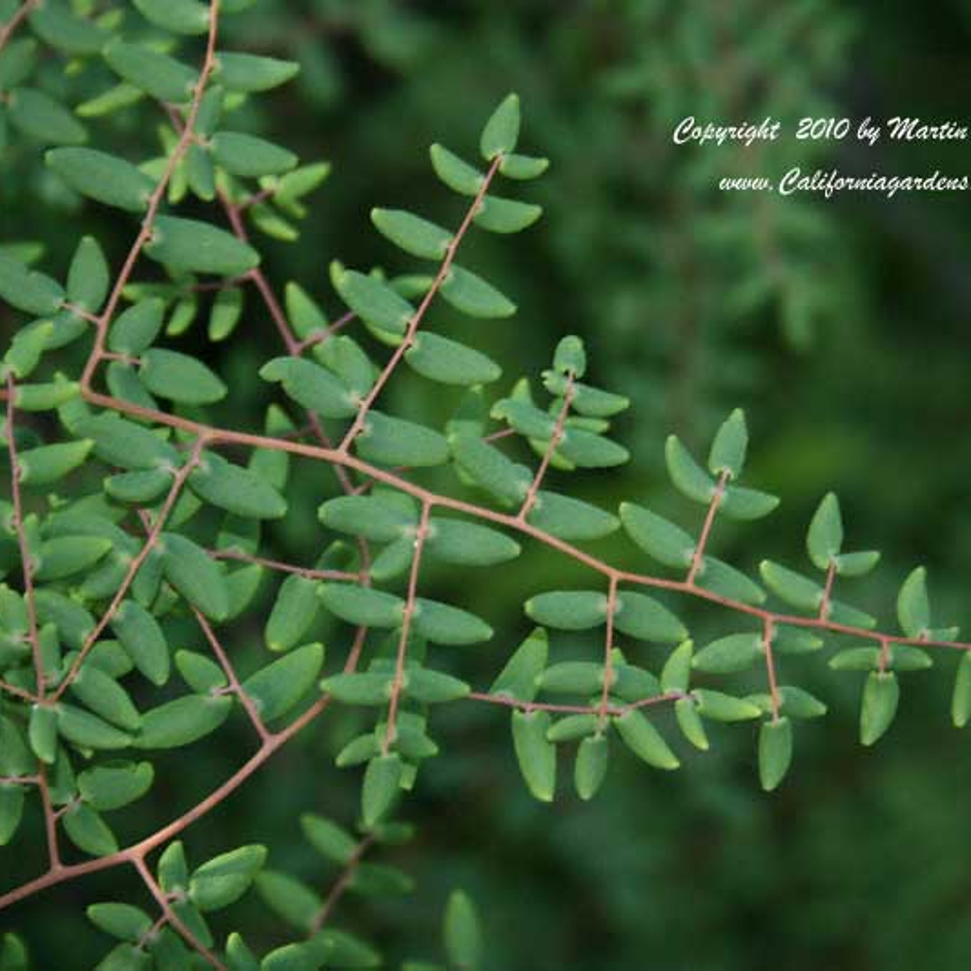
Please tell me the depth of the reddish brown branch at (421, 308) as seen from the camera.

23.4 cm.

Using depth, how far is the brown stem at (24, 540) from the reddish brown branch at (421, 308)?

4.5 cm.

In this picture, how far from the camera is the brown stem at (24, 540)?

22.5 cm.

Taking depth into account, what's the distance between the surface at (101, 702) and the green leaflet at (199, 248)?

5.0 cm.

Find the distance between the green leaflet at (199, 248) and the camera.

24.5 cm.

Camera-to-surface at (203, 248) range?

24.5 cm.

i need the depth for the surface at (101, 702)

22.6 cm.

